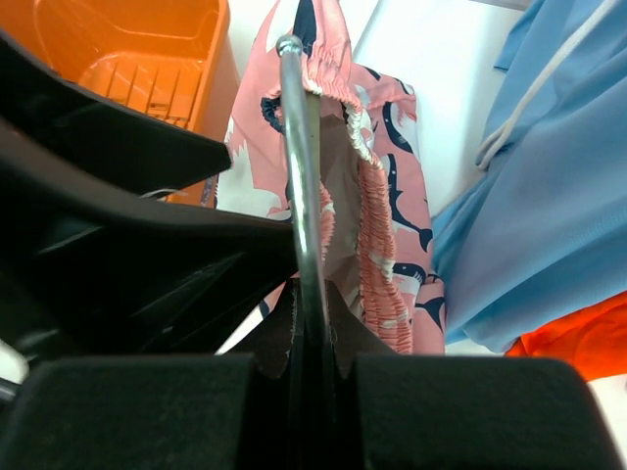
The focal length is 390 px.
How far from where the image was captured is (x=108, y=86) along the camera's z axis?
0.543m

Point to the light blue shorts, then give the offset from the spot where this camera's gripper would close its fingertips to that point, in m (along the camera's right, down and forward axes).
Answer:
[549,225], offset (0.142, -0.028, 0.080)

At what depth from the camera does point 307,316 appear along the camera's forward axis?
10.6 centimetres

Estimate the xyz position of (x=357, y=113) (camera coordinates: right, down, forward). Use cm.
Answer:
(1.6, -5.1, 15.4)

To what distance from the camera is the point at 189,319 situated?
12.7cm

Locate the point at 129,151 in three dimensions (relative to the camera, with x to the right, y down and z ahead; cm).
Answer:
(-8.7, -4.1, 17.7)

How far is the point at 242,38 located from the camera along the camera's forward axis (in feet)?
1.887

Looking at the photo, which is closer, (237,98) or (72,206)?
(72,206)

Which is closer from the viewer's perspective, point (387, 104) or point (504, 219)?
point (504, 219)

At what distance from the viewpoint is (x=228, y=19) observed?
0.389m

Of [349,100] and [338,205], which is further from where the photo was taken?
[338,205]

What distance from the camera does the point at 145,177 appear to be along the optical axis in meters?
0.189

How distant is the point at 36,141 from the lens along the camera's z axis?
155mm

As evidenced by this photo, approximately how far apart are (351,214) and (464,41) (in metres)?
0.501

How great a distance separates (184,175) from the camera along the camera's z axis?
0.653 ft

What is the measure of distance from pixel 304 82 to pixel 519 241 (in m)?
0.198

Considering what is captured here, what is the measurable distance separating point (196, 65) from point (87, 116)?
43.0 cm

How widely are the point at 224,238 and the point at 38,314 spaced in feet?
0.165
